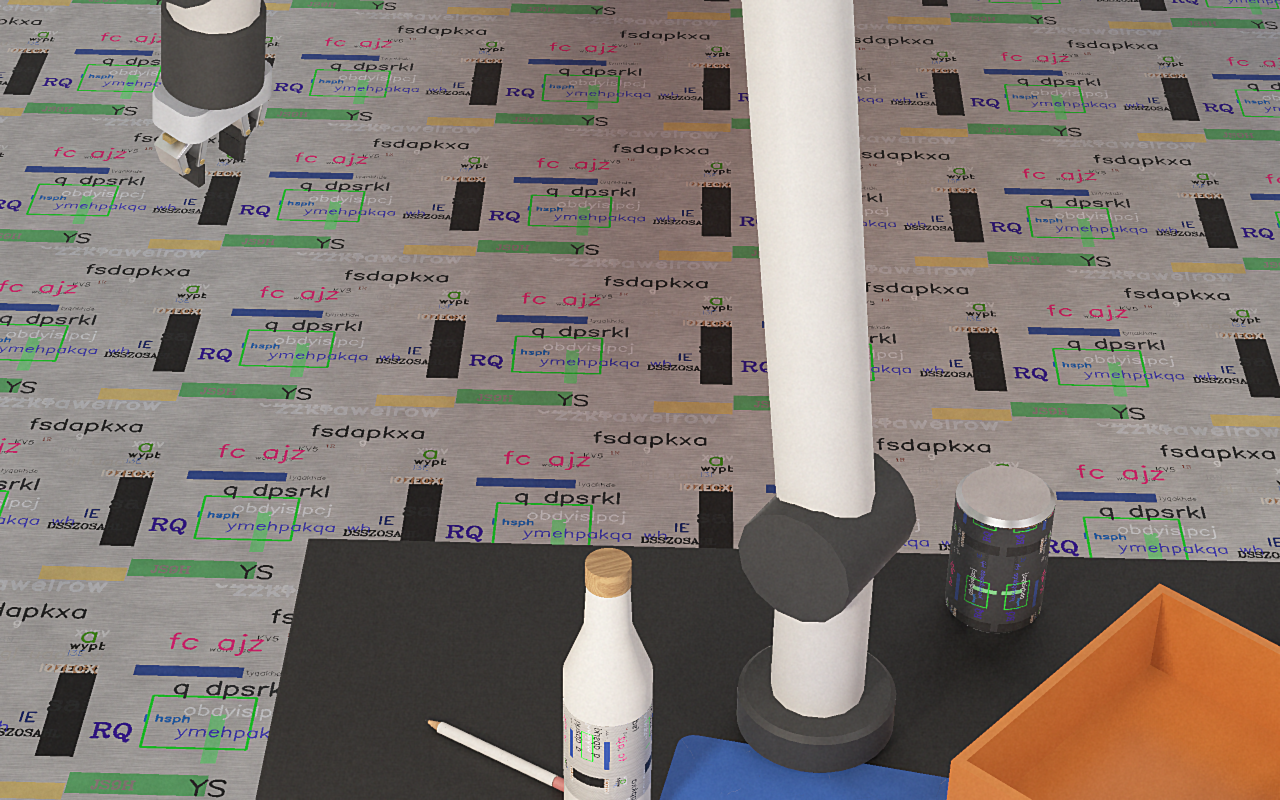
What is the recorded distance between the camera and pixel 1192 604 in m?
1.866

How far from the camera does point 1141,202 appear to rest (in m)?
3.600

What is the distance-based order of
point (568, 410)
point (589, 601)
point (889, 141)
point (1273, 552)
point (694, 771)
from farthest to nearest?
point (889, 141) > point (568, 410) > point (1273, 552) > point (694, 771) > point (589, 601)

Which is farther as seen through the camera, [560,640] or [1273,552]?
[1273,552]

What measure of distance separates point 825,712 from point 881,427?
1372mm

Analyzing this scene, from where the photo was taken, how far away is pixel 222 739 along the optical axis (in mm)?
2711

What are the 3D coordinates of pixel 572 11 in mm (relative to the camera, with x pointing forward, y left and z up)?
(4043, 106, 612)

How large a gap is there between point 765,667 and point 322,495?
1.275m

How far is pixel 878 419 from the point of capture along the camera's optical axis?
3181 millimetres

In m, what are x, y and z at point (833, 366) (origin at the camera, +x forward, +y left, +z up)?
(1.655, -0.125, 0.022)

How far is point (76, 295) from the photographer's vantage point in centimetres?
338.3

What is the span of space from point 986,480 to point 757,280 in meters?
1.524

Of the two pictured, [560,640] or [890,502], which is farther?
[560,640]

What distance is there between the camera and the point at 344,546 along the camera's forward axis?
2027 mm

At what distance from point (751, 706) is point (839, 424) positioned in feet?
0.844

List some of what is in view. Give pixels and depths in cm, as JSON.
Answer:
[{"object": "bottle", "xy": [607, 691], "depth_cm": 168.4}]

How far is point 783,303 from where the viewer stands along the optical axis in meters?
1.637

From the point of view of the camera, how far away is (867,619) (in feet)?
5.894
